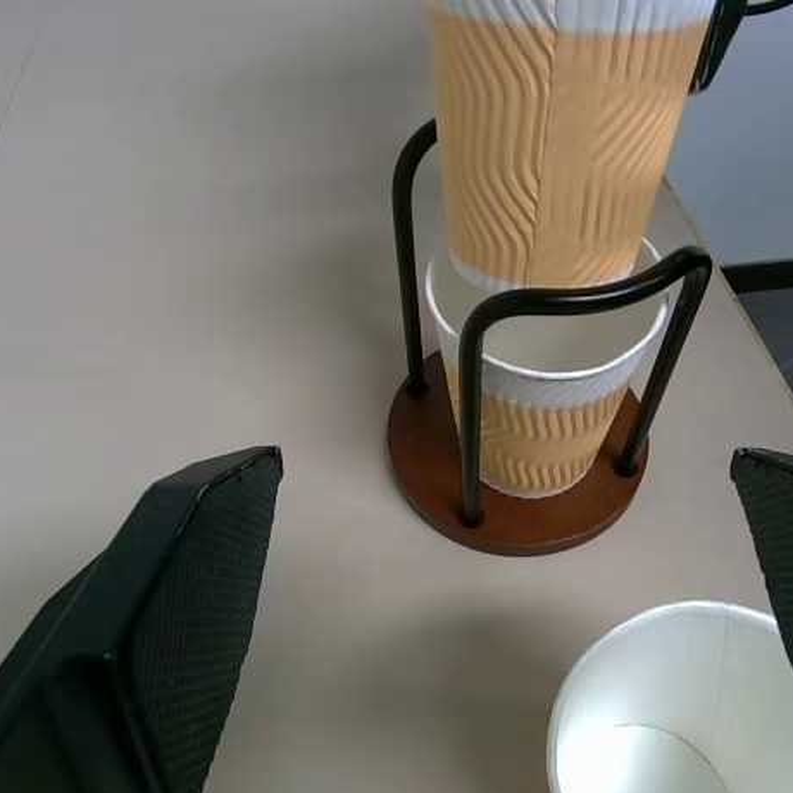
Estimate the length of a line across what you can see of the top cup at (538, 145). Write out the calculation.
Actual span ≈ 5.3 cm
Edge pixels: (440, 145), (669, 145)
Apparent span = 669 - 440 = 229 px
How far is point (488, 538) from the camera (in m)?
0.248
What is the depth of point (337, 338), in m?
0.317
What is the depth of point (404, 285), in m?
0.234
